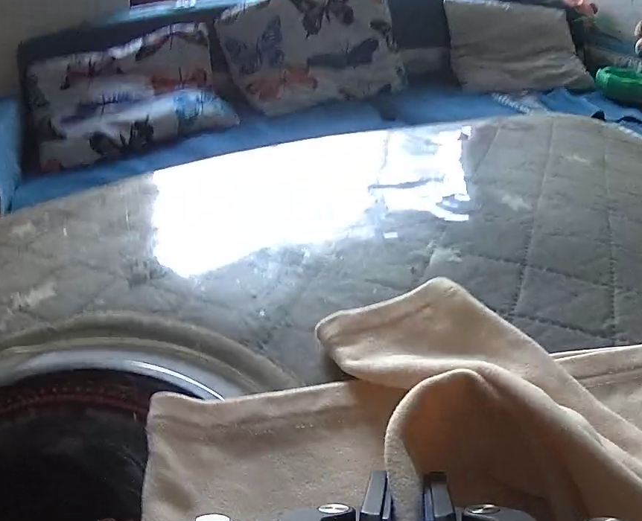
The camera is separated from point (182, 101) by 1.6 m.
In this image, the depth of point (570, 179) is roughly 0.4 m.
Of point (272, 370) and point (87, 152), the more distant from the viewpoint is point (87, 152).
